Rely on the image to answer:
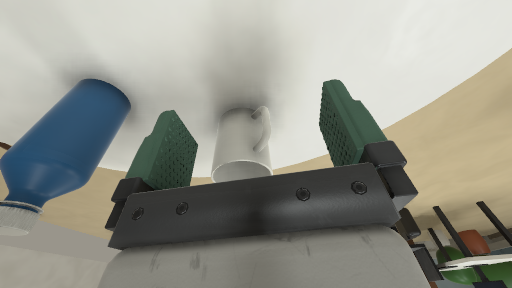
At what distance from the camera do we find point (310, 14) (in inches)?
8.20

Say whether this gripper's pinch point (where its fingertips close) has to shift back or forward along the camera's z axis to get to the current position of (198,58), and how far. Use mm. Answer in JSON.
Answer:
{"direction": "forward", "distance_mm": 110}

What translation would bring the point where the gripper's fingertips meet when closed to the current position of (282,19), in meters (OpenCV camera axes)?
(0.034, -0.123, 0.081)

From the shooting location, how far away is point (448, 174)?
80.79 inches

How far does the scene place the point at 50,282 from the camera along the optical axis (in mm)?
3951

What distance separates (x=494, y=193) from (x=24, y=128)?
435.4 centimetres

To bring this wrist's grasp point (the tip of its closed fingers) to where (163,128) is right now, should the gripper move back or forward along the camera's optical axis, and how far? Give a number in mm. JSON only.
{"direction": "back", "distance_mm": 20}

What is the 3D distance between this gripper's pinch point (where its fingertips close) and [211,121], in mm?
211

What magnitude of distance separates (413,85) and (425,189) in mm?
2868

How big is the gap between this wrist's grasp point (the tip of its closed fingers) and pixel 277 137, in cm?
24.1

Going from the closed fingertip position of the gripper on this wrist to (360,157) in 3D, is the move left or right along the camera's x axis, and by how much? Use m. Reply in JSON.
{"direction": "right", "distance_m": 0.049}

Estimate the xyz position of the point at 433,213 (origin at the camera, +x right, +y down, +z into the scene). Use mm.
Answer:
(2978, 1166, 3105)

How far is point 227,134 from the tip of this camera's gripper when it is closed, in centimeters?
14.6

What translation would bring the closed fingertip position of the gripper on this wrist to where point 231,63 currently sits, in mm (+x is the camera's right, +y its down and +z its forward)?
(-29, -89, 117)

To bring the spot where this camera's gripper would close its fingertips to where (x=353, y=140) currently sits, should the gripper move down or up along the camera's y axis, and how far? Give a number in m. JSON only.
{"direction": "down", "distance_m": 0.017}

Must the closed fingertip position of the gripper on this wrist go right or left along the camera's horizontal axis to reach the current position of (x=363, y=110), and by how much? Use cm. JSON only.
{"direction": "right", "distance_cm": 5.5}

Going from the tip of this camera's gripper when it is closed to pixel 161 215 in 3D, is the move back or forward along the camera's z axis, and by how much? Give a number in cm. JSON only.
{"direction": "back", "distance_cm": 6.3}

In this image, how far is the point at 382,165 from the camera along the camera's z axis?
0.069m

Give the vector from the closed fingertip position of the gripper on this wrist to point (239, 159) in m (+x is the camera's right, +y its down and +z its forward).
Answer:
(-0.018, 0.038, 0.106)

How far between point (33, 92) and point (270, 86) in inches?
13.51
